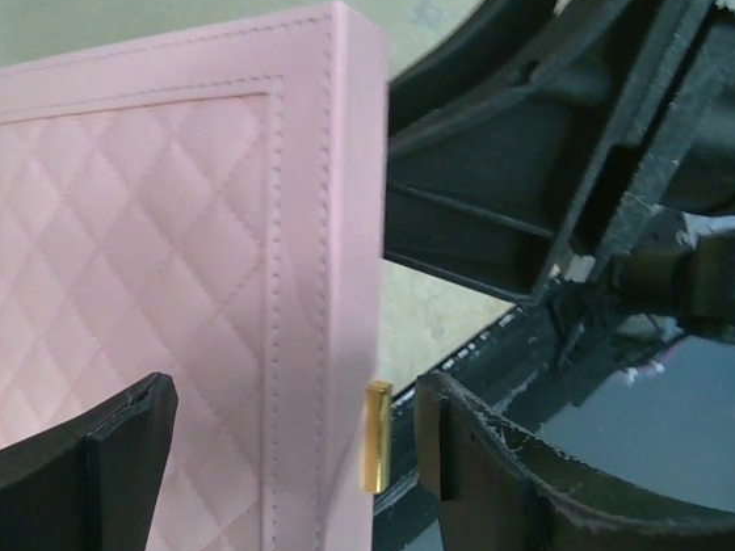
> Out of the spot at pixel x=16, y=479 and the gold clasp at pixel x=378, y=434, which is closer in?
the spot at pixel x=16, y=479
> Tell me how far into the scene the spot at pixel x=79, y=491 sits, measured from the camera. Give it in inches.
about 3.4 in
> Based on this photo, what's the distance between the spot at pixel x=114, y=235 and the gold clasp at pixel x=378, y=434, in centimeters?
about 10.2 cm
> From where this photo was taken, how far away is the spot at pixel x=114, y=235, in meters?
about 0.173 m
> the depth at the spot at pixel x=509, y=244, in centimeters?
about 17.3 cm
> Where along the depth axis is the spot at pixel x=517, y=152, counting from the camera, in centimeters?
about 15.9 cm
